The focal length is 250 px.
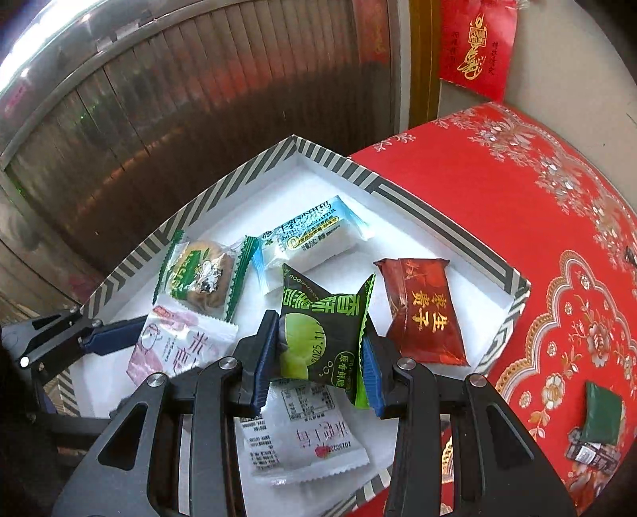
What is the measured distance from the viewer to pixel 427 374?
70 millimetres

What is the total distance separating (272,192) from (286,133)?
0.782ft

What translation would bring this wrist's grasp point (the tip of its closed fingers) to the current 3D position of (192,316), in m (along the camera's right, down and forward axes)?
(-0.076, -0.002, 0.004)

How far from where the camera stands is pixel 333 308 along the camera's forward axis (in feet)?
0.334

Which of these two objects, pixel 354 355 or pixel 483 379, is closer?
pixel 483 379

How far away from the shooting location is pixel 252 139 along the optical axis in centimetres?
35.9

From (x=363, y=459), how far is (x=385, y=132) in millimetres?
627

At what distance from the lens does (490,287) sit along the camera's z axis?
0.417ft

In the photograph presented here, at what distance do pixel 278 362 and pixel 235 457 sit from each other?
5.4cm

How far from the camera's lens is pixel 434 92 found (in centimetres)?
43.6

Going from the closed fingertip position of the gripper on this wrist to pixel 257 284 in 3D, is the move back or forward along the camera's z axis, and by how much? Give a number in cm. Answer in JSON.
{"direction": "forward", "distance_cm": 3.9}

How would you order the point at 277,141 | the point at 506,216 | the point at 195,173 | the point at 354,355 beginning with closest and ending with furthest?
the point at 354,355
the point at 506,216
the point at 195,173
the point at 277,141

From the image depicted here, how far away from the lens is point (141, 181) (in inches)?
11.16

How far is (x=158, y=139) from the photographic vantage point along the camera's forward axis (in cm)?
26.2

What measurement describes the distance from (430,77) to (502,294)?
541 millimetres

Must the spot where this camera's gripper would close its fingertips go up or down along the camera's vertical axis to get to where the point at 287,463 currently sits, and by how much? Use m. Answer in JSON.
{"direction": "down", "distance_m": 0.067}

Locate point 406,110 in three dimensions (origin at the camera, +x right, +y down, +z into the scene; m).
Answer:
(0.214, -0.354, 0.471)

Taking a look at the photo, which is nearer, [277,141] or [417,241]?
[417,241]

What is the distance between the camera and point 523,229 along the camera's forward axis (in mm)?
159

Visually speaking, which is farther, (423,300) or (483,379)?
(423,300)

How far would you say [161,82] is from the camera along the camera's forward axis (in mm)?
207

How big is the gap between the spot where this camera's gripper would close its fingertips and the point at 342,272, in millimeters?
47

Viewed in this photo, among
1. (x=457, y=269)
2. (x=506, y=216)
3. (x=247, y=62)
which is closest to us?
(x=457, y=269)

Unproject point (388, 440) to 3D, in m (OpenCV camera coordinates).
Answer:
(0.039, 0.096, 0.100)

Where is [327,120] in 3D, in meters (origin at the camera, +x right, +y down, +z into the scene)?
(0.024, -0.270, 0.418)

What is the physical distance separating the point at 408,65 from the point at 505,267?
501mm

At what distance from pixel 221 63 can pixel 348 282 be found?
13.14 inches
